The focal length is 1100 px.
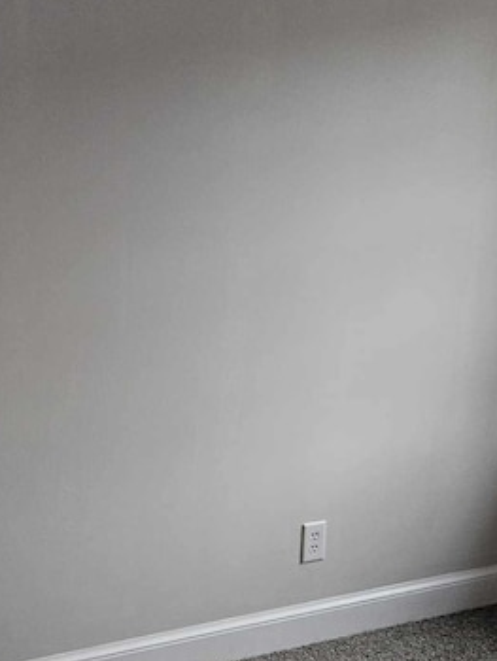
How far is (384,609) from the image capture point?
11.8 feet

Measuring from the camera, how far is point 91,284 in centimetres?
293

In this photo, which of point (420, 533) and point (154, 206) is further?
point (420, 533)

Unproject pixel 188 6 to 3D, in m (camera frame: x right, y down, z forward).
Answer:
(-0.16, -0.85, 2.95)

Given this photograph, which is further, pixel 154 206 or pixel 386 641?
pixel 386 641

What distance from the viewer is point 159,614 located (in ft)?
10.5

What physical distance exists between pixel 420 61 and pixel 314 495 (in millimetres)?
1333

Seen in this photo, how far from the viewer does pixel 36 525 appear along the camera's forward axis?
297 centimetres

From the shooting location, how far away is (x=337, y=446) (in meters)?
3.42

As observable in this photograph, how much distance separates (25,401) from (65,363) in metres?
0.15

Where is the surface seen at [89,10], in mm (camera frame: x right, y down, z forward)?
(-403, -804, 2817)

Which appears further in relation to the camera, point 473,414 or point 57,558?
point 473,414

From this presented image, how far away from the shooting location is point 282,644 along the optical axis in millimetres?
3420

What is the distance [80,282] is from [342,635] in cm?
147

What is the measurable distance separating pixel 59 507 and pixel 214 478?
1.58ft

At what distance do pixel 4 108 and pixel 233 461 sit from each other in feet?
3.94

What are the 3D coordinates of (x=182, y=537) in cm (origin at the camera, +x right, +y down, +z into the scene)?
(-20, 61, 320)

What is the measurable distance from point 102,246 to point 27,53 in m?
0.52

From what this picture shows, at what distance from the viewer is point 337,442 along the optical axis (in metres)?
3.42

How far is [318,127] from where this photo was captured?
318 centimetres

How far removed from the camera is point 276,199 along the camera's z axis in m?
3.16
